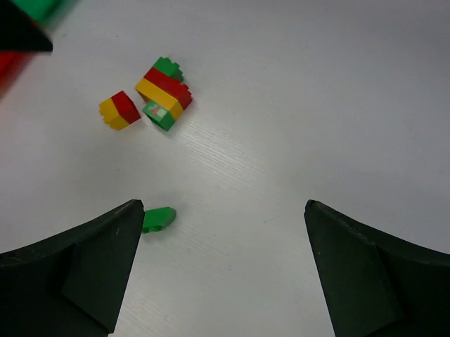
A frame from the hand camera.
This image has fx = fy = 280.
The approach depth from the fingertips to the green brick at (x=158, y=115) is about 7.8 in.
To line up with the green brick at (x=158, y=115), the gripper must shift left.
